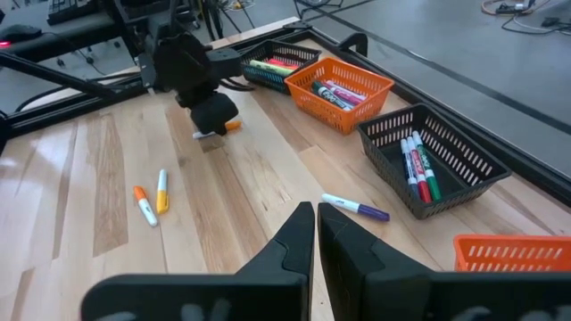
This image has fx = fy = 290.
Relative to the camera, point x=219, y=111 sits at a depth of 0.421 m.
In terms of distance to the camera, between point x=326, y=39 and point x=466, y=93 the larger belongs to point x=466, y=93.
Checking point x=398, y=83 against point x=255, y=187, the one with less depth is point x=255, y=187.
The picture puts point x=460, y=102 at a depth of 1.825 m.
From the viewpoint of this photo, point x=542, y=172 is 0.349 m away.
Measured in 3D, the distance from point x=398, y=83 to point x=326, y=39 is 0.262 m.
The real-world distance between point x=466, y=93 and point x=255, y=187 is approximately 1.971 m.
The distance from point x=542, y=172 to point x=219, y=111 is 0.425 m.
